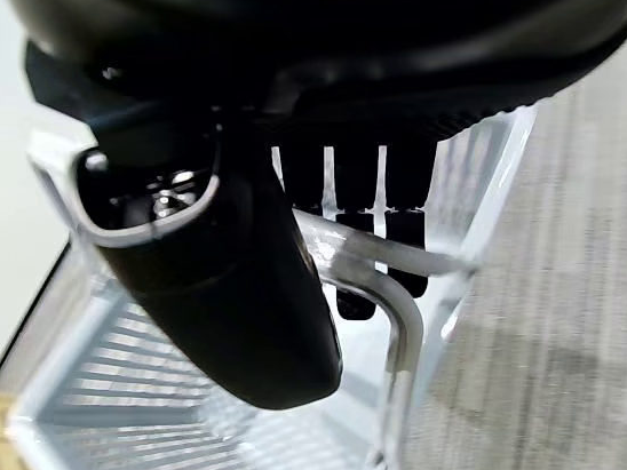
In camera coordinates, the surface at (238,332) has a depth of 2.8 inches.
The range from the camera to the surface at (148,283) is 2.5 inches.
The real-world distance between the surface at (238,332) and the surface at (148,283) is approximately 0.8 inches.
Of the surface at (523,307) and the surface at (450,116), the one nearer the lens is the surface at (450,116).
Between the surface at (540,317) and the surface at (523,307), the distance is 1.3 inches.
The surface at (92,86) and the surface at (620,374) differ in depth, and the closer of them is the surface at (92,86).
